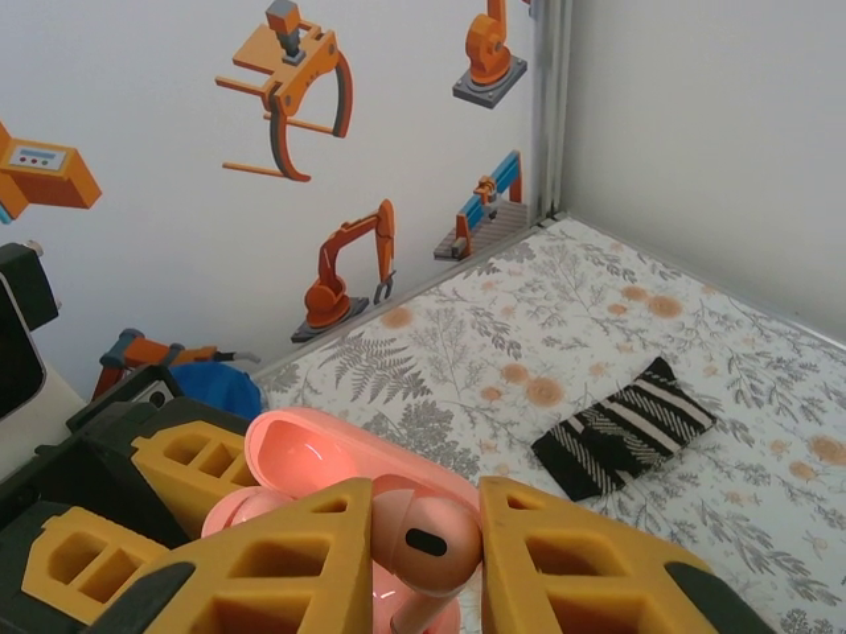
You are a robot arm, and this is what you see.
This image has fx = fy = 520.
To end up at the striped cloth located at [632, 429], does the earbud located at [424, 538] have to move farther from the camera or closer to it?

farther

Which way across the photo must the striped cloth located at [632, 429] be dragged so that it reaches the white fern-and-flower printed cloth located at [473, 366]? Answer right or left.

left

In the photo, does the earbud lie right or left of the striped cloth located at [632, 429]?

left

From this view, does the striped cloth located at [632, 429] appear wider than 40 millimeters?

yes

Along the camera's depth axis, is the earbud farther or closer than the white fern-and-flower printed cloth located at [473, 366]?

closer

